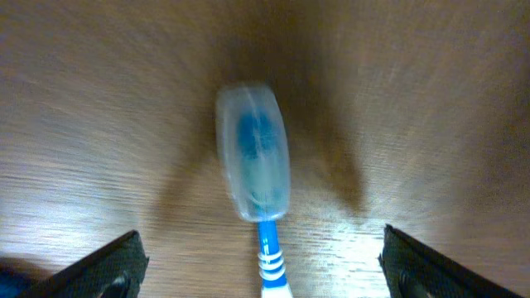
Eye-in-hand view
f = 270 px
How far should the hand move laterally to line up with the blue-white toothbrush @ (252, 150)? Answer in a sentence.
Compared with the fingertips, the blue-white toothbrush @ (252, 150) sits off to the side by 0.3 cm to the left.

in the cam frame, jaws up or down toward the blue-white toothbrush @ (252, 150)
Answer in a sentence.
In the wrist camera image, pointing straight at the blue-white toothbrush @ (252, 150) requires the gripper to move up.

